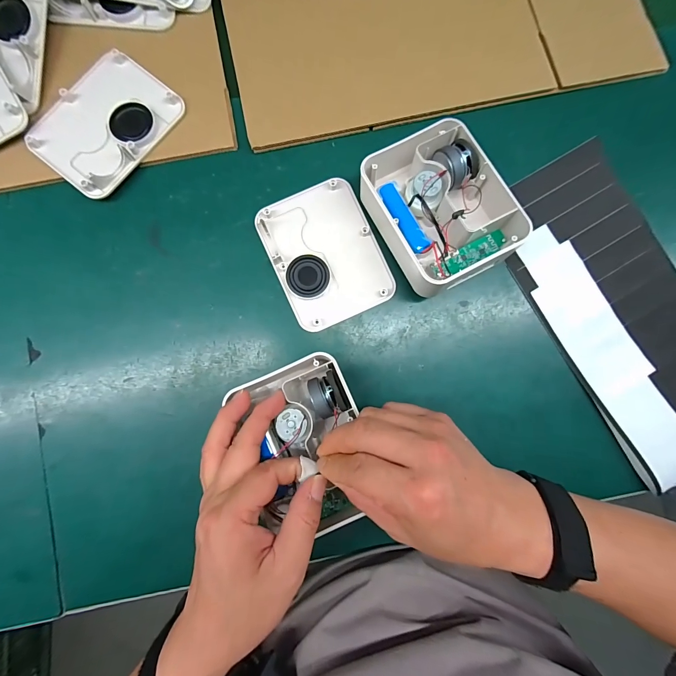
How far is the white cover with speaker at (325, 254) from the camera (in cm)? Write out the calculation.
Opposite edges: (296, 193), (352, 316)
Physical span ≈ 12.7 cm
Span in the image = √((352 - 296)² + (316 - 193)²) = 135 px
Focal length ≈ 330 px
Depth = focal length × physical span / span in the image = 330 × 12.7 / 135 = 31.0 cm
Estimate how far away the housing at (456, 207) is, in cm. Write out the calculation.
Opposite edges: (402, 139), (481, 272)
Physical span ≈ 13.5 cm
Span in the image = √((481 - 402)² + (272 - 139)²) = 155 px
Depth = focal length × physical span / span in the image = 330 × 13.5 / 155 = 28.7 cm
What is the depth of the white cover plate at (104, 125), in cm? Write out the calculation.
Opposite edges: (150, 72), (58, 174)
Physical span ≈ 12.8 cm
Span in the image = √((150 - 58)² + (174 - 72)²) = 137 px
Depth = focal length × physical span / span in the image = 330 × 12.8 / 137 = 30.8 cm
